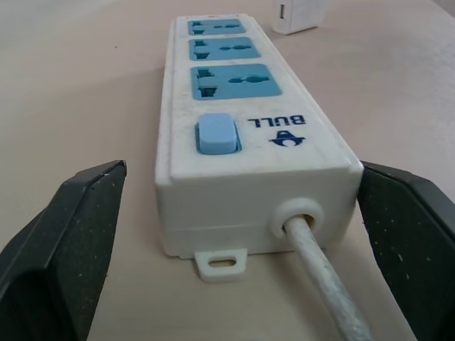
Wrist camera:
To grasp the blue switch near (216, 133), the gripper must open about 1.2 cm.
Measured from the camera, the farther of the blue switch near (216, 133) and the white charger near (301, 7) is the white charger.
The straight-line distance between the blue switch near (216, 133) and the white charger near (301, 7) is 22.1 cm.
